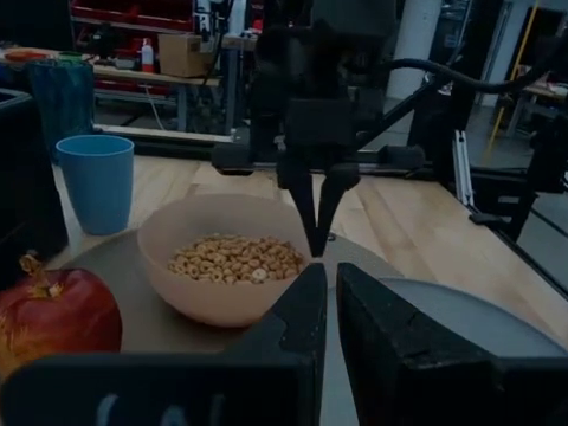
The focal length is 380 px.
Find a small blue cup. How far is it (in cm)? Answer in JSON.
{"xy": [95, 155], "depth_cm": 39.9}
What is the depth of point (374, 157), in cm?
35.1
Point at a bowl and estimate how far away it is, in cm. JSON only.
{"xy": [221, 305], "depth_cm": 29.8}
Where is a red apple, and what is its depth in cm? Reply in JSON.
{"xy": [53, 315], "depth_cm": 22.0}
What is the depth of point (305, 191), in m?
0.333
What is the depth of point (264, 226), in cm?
42.5
